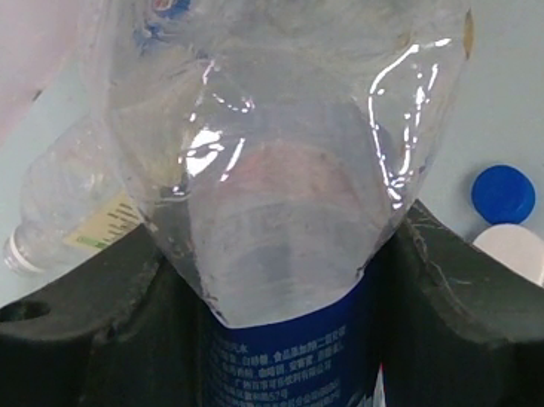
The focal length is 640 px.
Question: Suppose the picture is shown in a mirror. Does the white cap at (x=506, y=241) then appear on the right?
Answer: No

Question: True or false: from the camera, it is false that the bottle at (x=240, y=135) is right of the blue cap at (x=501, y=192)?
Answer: True

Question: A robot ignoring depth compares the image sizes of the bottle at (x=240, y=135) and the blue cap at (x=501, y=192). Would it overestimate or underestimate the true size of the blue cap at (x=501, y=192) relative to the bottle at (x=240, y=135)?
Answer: Underestimate

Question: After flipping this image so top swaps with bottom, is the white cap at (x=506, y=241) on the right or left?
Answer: Right

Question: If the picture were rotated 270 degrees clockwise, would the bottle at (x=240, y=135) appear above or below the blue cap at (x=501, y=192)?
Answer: Below

